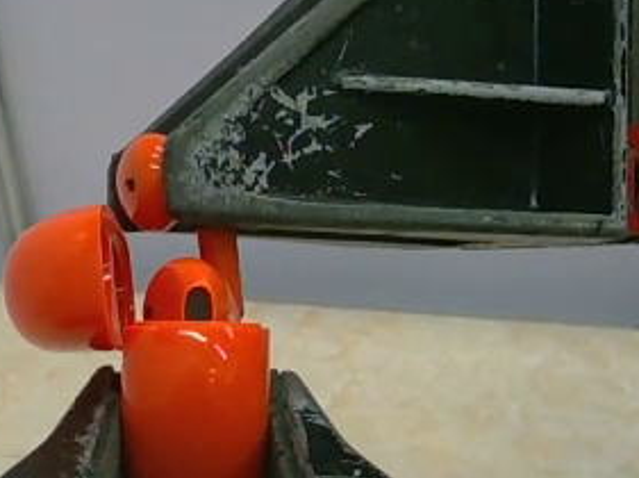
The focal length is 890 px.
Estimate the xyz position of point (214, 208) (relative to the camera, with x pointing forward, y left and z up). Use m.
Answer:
(0.132, 0.016, 0.005)

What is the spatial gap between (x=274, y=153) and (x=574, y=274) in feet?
2.365

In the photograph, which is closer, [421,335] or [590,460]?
[590,460]

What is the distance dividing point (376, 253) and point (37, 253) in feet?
2.435

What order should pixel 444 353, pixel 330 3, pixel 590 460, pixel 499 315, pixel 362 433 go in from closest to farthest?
1. pixel 330 3
2. pixel 590 460
3. pixel 362 433
4. pixel 444 353
5. pixel 499 315

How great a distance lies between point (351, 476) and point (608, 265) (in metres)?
0.751

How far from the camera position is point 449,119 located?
6.12 inches

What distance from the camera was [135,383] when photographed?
4.46 inches

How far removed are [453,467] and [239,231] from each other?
48.3 cm

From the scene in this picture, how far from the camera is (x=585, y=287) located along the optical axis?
821 millimetres

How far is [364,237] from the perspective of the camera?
15.1 centimetres

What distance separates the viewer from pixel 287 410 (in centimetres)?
12.2

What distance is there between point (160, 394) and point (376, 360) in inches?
24.44

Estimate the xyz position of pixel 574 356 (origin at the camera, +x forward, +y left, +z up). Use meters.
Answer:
(0.714, -0.194, -0.091)

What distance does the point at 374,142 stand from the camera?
147mm

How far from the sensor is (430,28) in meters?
0.155

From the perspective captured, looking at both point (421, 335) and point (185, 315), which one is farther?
point (421, 335)

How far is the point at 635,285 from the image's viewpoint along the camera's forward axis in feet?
2.653

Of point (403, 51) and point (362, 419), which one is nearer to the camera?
point (403, 51)

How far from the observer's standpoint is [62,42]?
2.894 feet

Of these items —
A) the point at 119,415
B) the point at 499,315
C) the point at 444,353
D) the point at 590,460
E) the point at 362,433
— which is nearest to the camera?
the point at 119,415

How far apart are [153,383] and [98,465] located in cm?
1.5

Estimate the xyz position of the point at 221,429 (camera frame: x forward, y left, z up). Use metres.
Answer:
(0.112, 0.013, -0.024)
